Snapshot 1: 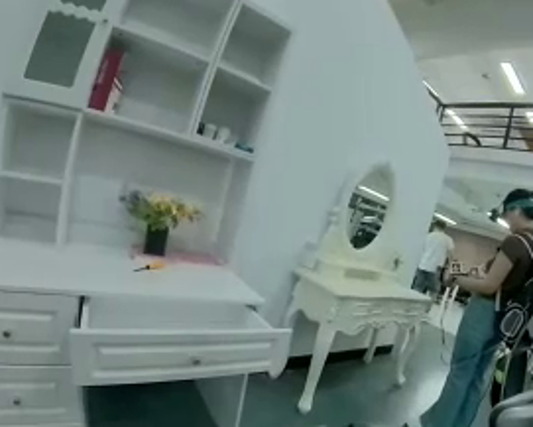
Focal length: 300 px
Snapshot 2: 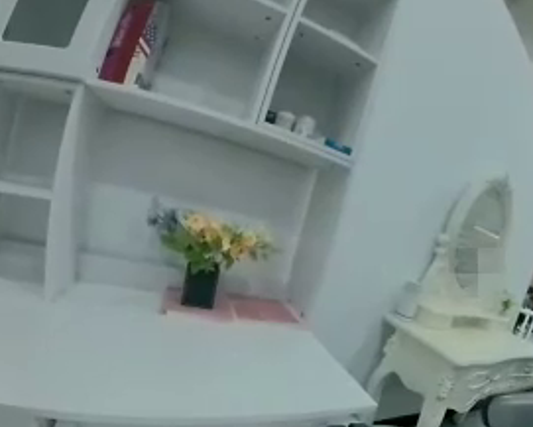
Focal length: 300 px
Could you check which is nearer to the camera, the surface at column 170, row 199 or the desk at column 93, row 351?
The closer one is the desk at column 93, row 351.
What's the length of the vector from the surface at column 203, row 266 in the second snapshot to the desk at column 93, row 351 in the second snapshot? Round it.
About 0.3 meters apart.
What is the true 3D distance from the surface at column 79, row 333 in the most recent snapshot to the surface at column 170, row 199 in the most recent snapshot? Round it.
approx 0.5 meters
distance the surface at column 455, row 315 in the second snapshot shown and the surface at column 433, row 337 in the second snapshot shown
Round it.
About 0.3 meters.
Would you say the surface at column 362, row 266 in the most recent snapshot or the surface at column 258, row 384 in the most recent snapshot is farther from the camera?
The surface at column 362, row 266 in the most recent snapshot is the farther one.
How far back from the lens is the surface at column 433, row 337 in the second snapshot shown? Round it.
I'd say 1.0 meters.
